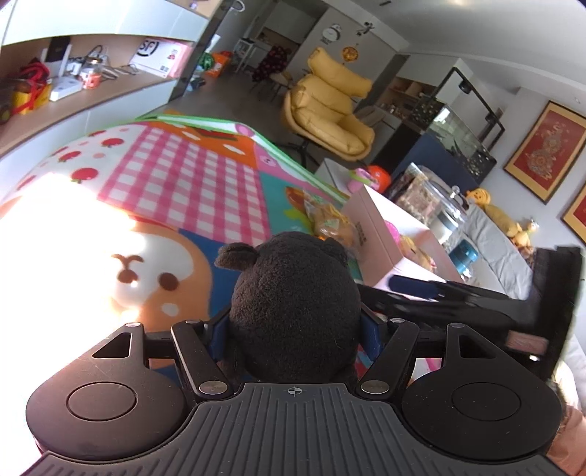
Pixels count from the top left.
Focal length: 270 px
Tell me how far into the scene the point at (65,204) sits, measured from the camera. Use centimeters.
17.3cm

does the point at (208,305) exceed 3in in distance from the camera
yes

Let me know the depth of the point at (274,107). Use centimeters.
351.2cm

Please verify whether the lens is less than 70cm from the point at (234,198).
yes

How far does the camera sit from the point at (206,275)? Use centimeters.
21.9cm

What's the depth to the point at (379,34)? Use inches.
158.7in

